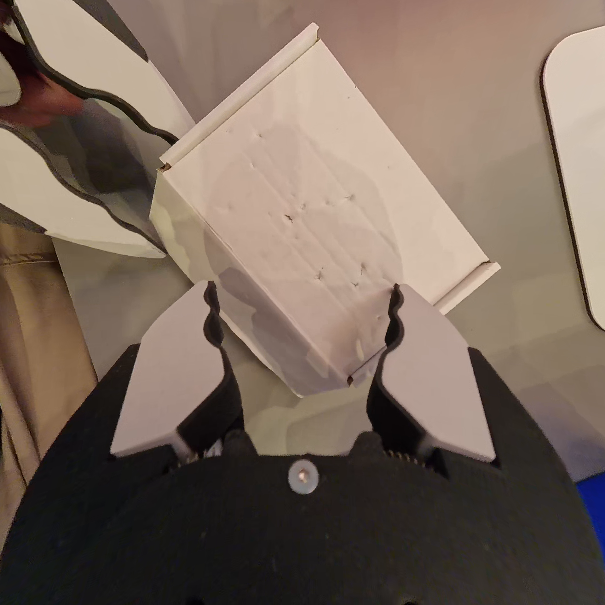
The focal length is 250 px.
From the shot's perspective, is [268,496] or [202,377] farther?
[202,377]

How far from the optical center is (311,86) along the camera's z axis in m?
0.130

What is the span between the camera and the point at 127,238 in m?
0.140

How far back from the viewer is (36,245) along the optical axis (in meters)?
0.207

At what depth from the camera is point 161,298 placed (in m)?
0.183

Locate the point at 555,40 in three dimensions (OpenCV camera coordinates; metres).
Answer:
(0.186, -0.193, 0.187)

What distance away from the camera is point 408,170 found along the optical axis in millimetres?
135

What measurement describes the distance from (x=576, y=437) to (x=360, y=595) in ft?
0.915

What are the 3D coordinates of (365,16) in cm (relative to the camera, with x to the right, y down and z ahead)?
(4.5, -20.2, 17.9)

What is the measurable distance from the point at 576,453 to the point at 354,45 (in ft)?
1.172

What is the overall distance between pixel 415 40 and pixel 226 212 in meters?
0.193

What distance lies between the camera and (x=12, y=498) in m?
0.186

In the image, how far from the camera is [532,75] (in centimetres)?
18.7

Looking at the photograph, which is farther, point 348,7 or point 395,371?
point 348,7

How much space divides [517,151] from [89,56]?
0.265 metres

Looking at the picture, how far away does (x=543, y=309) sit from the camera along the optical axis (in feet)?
0.650

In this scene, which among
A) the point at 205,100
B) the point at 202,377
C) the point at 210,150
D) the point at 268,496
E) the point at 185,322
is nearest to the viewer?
the point at 268,496
